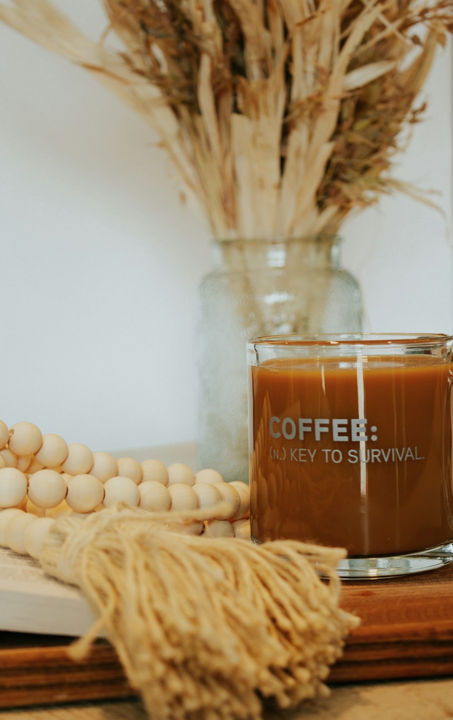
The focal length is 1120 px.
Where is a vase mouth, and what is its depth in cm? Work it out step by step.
Pixel: (281, 239)
Opposite edges: (212, 241), (341, 238)
Apparent size = sqrt((341 - 212)^2 + (241 - 238)^2) = 129 px
Actual size: about 7.9 cm
Distance = focal length * actual size / apparent size = 1120 * 7.9 / 129 = 68.6 cm
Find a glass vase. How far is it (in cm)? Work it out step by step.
Pixel: (260, 311)
Opposite edges: (199, 462), (307, 238)
Apparent size = sqrt((307 - 199)^2 + (462 - 238)^2) = 249 px
Actual size: about 15.3 cm
Distance = focal length * actual size / apparent size = 1120 * 15.3 / 249 = 68.8 cm
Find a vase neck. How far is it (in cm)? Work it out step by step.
Pixel: (277, 253)
Opposite edges: (214, 254), (339, 251)
Apparent size = sqrt((339 - 214)^2 + (254 - 251)^2) = 125 px
Actual size: about 7.7 cm
Distance = focal length * actual size / apparent size = 1120 * 7.7 / 125 = 69.0 cm
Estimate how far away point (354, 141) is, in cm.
67.5
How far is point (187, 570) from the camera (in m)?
0.437
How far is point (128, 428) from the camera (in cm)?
83.9
